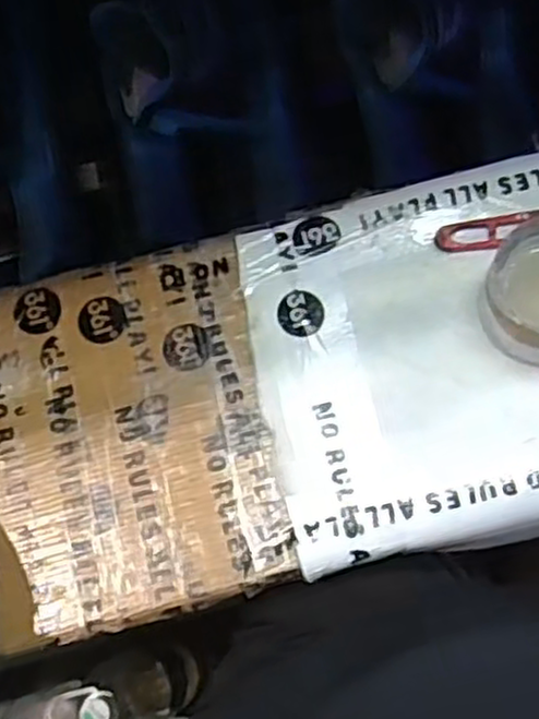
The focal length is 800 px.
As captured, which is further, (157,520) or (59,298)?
(59,298)

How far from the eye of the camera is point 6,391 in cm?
56.6

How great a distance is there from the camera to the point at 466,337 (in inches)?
21.36

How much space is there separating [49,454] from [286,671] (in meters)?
0.213

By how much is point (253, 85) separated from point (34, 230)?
0.208 metres

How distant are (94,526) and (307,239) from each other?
24.4cm

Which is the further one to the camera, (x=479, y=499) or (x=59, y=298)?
(x=59, y=298)

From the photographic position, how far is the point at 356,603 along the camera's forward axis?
1.711 feet

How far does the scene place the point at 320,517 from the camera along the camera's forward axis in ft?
1.686

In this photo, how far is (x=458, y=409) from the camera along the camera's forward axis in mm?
528

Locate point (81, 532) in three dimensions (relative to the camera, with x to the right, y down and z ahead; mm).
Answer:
(-122, 114, 532)

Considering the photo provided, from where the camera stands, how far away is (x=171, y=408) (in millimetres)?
553

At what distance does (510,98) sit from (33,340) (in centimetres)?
42.4

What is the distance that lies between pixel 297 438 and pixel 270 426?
0.066ft

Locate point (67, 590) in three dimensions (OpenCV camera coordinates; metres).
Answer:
(-0.129, 0.150, 0.521)

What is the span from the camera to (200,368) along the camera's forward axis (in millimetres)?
559

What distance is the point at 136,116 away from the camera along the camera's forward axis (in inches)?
25.24

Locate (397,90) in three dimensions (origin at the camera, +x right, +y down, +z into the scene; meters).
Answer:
(0.103, -0.214, 0.641)

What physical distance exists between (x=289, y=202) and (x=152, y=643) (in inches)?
26.34

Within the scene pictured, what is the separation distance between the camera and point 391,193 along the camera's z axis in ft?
1.904
